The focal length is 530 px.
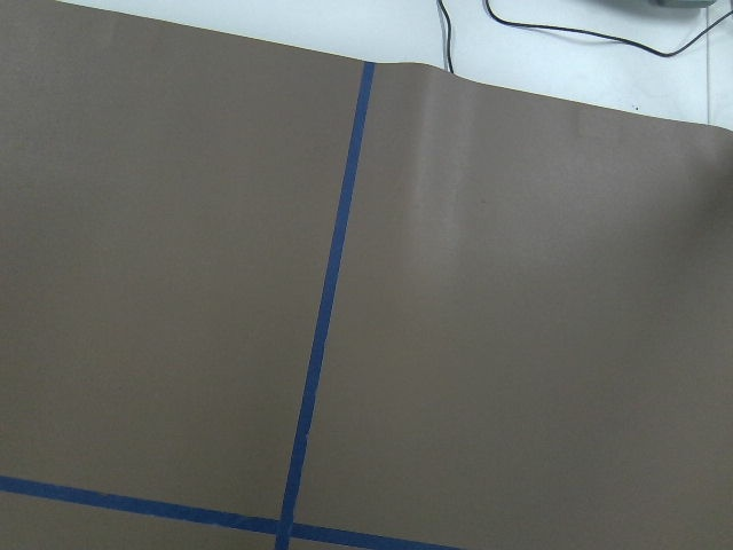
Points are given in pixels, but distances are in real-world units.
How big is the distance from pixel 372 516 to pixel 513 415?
0.441 ft

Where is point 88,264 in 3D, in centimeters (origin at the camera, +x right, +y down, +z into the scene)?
(-22.1, -1.1, 42.4)

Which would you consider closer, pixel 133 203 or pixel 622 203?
pixel 133 203

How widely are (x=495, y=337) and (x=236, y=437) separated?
0.720 feet

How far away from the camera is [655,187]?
48.5 centimetres

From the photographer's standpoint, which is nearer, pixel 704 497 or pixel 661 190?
pixel 704 497

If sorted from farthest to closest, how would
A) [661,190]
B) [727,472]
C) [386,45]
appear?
[386,45] > [661,190] > [727,472]

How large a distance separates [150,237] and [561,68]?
503 millimetres

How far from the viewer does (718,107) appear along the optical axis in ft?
2.09

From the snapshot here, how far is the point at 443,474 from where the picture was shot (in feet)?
1.34

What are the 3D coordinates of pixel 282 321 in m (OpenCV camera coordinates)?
(-0.068, 0.035, 0.426)

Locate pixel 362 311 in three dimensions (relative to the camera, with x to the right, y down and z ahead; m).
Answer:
(-0.004, 0.027, 0.434)

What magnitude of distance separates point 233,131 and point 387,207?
15.0 centimetres

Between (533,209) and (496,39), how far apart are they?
10.90 inches

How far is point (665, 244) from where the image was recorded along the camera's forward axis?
47.2 centimetres

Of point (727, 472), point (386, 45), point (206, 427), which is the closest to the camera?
point (206, 427)

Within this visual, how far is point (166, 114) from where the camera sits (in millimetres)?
460

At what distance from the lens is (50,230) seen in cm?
42.7

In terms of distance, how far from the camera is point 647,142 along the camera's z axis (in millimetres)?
495

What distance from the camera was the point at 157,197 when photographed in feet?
1.45

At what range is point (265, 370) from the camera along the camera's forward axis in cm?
41.6

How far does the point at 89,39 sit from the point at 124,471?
0.37 meters

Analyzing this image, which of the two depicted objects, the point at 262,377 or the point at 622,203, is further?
the point at 622,203
